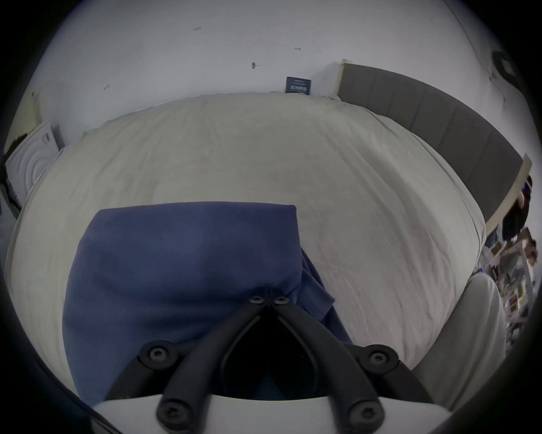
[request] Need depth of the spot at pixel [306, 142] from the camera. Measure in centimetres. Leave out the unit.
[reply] 27.0
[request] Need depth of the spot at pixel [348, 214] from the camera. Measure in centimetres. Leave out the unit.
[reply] 17.2
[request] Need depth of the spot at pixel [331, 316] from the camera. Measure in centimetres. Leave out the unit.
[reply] 10.6
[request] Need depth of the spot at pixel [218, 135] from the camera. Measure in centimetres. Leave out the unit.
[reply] 26.1
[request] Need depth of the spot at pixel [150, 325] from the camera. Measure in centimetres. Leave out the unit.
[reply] 8.2
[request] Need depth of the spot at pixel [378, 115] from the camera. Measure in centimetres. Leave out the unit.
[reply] 54.3
